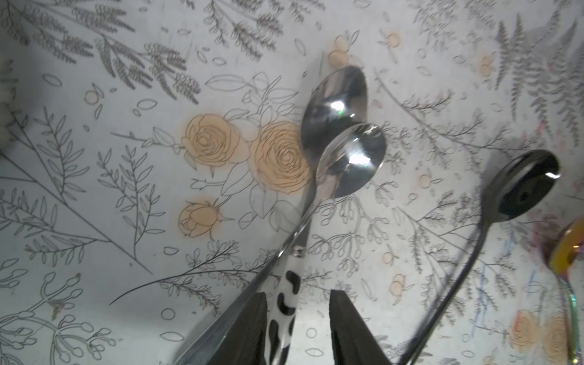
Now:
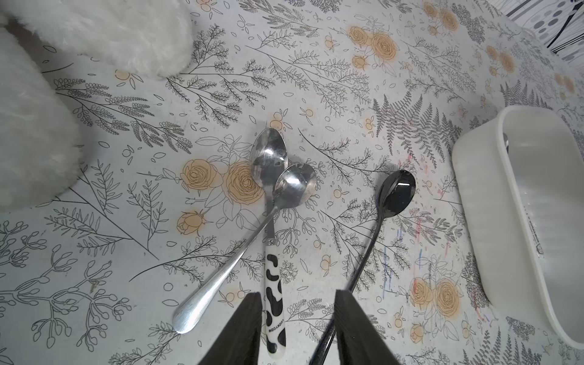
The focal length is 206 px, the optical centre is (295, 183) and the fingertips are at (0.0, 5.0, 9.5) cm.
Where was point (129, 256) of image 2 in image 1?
[107, 267]
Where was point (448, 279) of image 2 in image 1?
[564, 313]
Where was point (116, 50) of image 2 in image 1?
out of view
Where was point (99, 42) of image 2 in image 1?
out of view
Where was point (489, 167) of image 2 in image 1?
out of view
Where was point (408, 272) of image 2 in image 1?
[511, 302]
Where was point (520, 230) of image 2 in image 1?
out of view
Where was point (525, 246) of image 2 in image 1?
out of view
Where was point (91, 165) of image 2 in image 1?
[34, 116]
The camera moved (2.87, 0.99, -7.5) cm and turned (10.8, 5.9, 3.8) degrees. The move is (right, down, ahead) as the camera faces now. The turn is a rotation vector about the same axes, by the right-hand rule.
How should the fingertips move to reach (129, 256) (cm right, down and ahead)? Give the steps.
Same point in image 1: (107, 267)
Lens distortion: small
With the camera's turn undone = (107, 267) rotated by (-10.8, -5.9, -3.8) degrees = (46, 347)
Shift in y = 347 - 256 = 91 px
Pixels from centre = 347 - 183 = 164 px
Depth = (focal length * move down - pixels from centre * move ahead) / shift = (206 * 0.99 - 164 * (-7.5)) / 91 = (203.94 - (-1230)) / 91 = 1433.94 / 91 = 15.8 cm
Right of the camera: about -12.8 cm
Down from the camera: about 5.2 cm
From the fingertips = (right, down, depth) - fingertips = (-12.8, 5.2, 15.8) - (0.0, 5.0, 9.5) = (-12.8, 0.2, 6.3) cm
If I closed now, would that point be between the fingertips? no
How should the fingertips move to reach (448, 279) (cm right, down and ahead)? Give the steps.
Same point in image 1: (564, 313)
Lens distortion: small
With the camera's turn undone = (564, 313) rotated by (-10.8, -5.9, -3.8) degrees = (551, 334)
Shift in x = 551 - 448 = 103 px
Pixels from centre = 551 - 295 = 256 px
Depth = (focal length * move right - pixels from centre * move ahead) / shift = (206 * 2.87 - 256 * (-7.5)) / 103 = (591.22 - (-1920)) / 103 = 2511.22 / 103 = 24.4 cm
Right of the camera: about 18.2 cm
Down from the camera: about 10.7 cm
From the fingertips = (right, down, depth) - fingertips = (18.2, 10.7, 24.4) - (0.0, 5.0, 9.5) = (18.2, 5.7, 14.9) cm
If I closed now, would that point be between the fingertips? no
